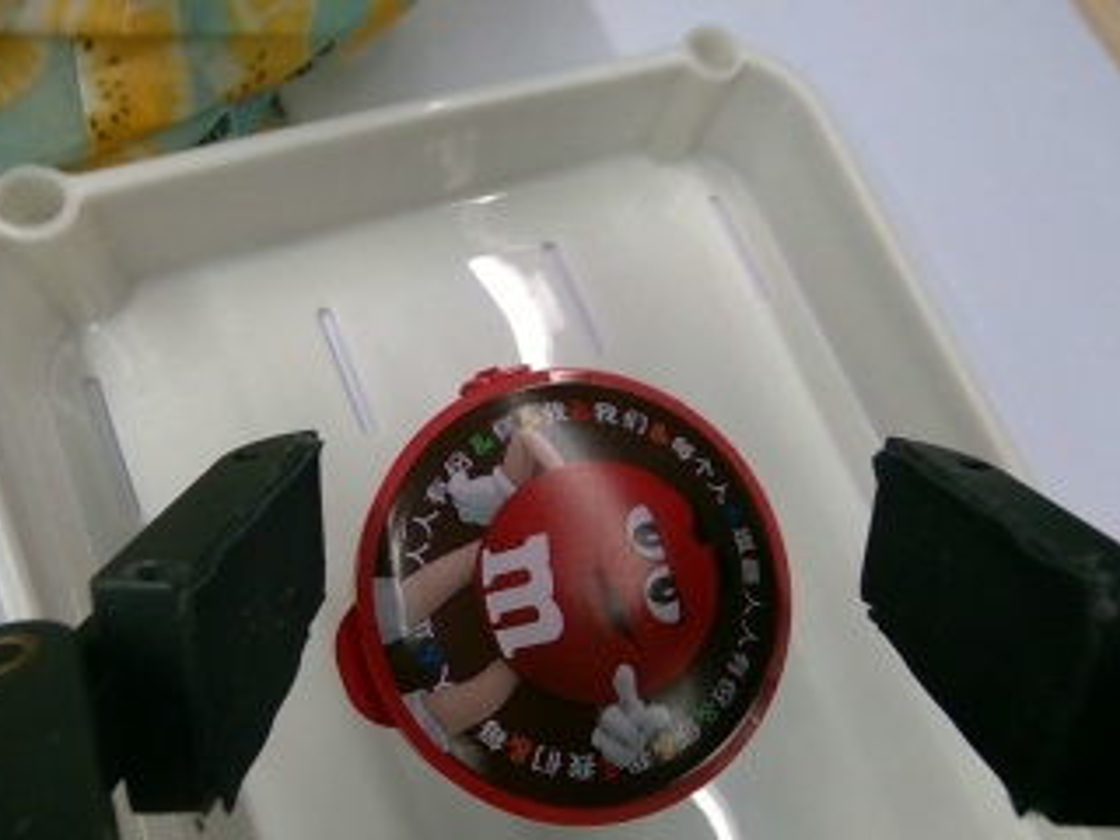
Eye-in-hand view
- Please state how far the tray at (610, 218) has to travel left/right, up/down and forward/back, in directions relative to the camera, to get to the round red candy tin at (565, 638).
- left by 2.0 cm / down by 8.8 cm / back by 11.4 cm
- I'm curious, is the round red candy tin at (565, 638) narrower than 10 cm?
- yep
